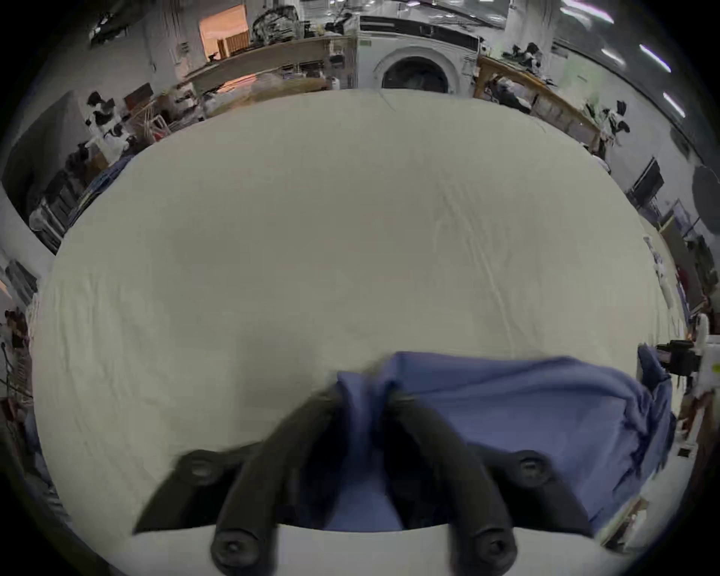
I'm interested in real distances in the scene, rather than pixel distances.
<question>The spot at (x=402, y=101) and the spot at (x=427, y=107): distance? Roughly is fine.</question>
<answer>0.05m</answer>
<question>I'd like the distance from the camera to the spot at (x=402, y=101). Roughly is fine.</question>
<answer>0.32m</answer>
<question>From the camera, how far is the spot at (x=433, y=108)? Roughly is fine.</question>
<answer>0.32m</answer>
